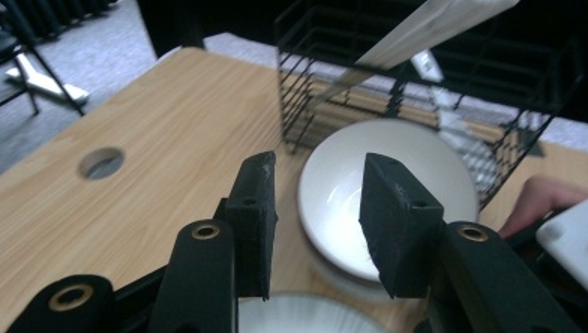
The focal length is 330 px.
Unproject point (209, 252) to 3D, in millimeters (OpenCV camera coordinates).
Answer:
(-17, 17, 63)

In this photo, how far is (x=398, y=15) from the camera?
111.8 centimetres

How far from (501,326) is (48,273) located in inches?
13.11

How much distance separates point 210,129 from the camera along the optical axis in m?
0.391

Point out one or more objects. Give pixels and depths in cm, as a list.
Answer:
- bowl (333, 194): 24.2 cm

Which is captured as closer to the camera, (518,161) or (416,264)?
(416,264)

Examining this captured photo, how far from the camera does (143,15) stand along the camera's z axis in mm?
1264

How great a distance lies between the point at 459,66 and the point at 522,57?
17.6 centimetres

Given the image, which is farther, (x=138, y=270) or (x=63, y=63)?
(x=63, y=63)

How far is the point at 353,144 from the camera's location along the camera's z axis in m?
0.243

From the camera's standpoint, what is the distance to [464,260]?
0.200ft

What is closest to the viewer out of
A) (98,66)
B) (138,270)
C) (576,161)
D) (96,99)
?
(138,270)

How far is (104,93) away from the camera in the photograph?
1.492 m

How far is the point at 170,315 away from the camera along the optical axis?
1.91 inches

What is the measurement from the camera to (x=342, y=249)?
21.2 cm

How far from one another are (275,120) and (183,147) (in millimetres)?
113

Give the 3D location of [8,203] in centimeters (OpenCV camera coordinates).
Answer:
(-28.6, 3.7, 31.9)

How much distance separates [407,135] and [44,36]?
227.0cm
